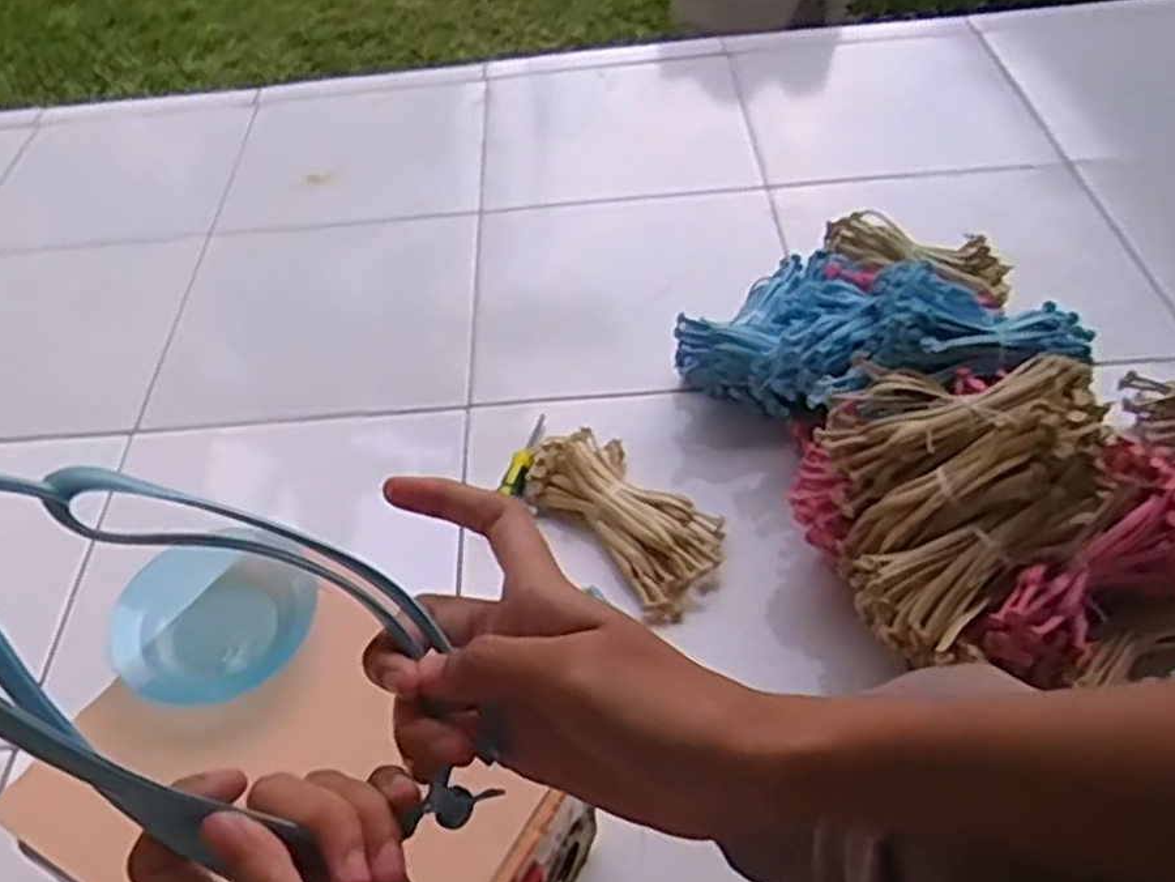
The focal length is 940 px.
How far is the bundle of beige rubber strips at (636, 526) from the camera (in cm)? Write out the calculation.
Opposite edges: (536, 441), (704, 587)
Real size ≈ 21.9 cm
Apparent size = √((704 - 536)² + (587 - 441)²) = 223 px
Depth = focal length × real size / apparent size = 940 × 21.9 / 223 = 92.3 cm
